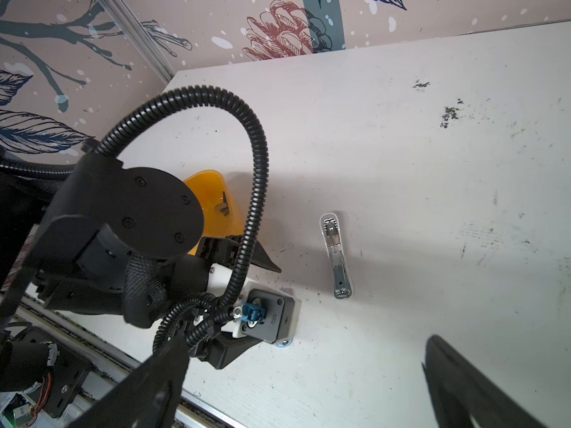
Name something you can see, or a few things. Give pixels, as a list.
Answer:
- staples (225, 206)

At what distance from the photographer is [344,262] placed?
0.325 metres

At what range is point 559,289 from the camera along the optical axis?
0.775 feet

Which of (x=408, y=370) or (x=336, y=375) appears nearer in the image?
(x=408, y=370)

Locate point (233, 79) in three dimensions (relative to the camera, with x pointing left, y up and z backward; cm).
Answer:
(14.3, 35.7, -69.1)

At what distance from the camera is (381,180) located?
14.78 inches

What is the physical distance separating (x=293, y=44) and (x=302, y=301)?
24.56 inches

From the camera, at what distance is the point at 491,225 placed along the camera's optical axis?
28.8cm

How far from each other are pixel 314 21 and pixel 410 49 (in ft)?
0.795

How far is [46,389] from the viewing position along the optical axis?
41.8cm

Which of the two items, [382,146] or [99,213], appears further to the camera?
[382,146]

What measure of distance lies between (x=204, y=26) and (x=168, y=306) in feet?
2.522

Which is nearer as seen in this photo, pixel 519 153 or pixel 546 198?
pixel 546 198

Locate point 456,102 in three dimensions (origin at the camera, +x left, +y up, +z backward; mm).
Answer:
(-298, 181, -389)

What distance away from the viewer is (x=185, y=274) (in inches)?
8.72

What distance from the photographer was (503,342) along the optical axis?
236mm

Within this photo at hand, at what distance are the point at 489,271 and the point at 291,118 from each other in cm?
43.3

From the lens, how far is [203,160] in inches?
22.21
